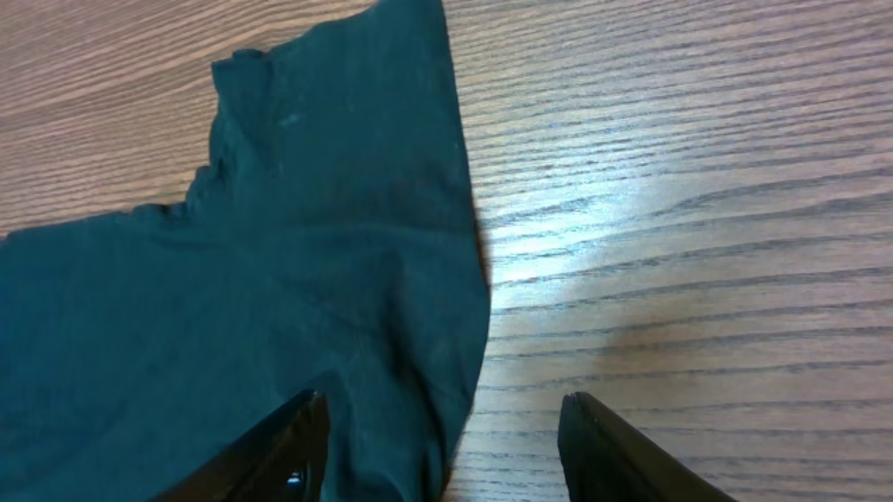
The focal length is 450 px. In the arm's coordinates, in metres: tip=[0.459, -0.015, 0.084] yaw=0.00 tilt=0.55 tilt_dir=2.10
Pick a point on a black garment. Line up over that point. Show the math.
Black garment: at (289, 285)
Going straight down, the gripper lands at: (511, 344)
Offset right in the picture ~ -0.107 m
Offset up in the picture ~ 0.022 m
Picture right, in the arm's axes = (cos(yaw), sin(yaw)) = (cos(0.00), sin(0.00)) = (1.000, 0.000)
Picture up, in the arm's axes = (-sin(yaw), cos(yaw)) = (0.000, 1.000)
Move = offset right * picture right + offset up * picture up = -0.107 * (1.000, 0.000) + 0.022 * (0.000, 1.000) = (-0.107, 0.022) m
New position = tip + move = (0.459, -0.015) + (-0.107, 0.022) = (0.352, 0.007) m
Distance to move = sqrt((-0.107)**2 + 0.022**2) = 0.109 m
Lined up before the move (within 0.02 m)? 0.109 >= 0.02, so no
